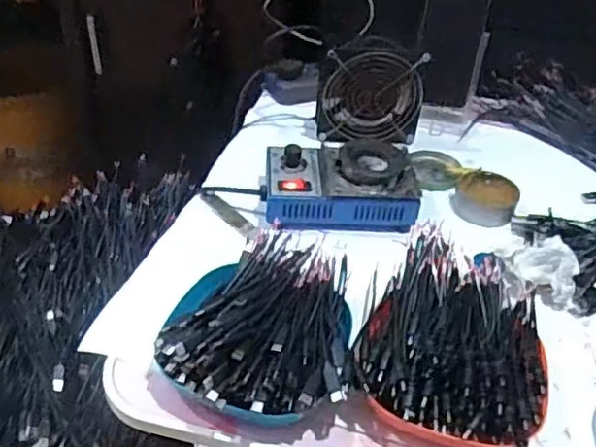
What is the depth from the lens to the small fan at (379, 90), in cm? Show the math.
Edge pixels: (317, 92), (424, 92)
True span parallel to the image plane ~ 12.2 cm
Apparent span = 424 - 317 = 107 px
Focal length ~ 640 px
Depth = focal length * true span / apparent span = 640 * 12.2 / 107 = 73.0 cm
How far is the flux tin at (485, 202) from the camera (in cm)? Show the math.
Edge pixels: (455, 187), (514, 211)
True span parallel to the image plane ~ 6.8 cm
Apparent span = sqrt((514 - 455)**2 + (211 - 187)**2) = 64 px
Depth = focal length * true span / apparent span = 640 * 6.8 / 64 = 68.0 cm
